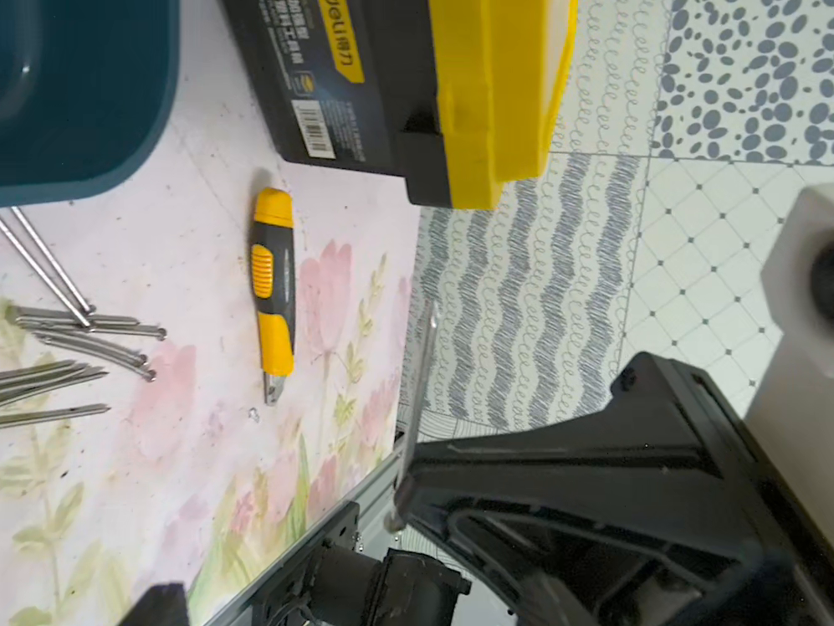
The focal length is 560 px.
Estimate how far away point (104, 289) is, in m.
0.278
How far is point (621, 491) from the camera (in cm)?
14.3
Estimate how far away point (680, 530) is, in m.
0.134
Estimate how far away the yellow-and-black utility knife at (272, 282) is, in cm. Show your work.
Physical size ≈ 15.6 cm
Opposite edges: (270, 188), (275, 401)
Apparent size = sqrt((275 - 270)^2 + (401 - 188)^2) = 213 px
Distance = focal length * physical size / apparent size = 560 * 15.6 / 213 = 41.0 cm
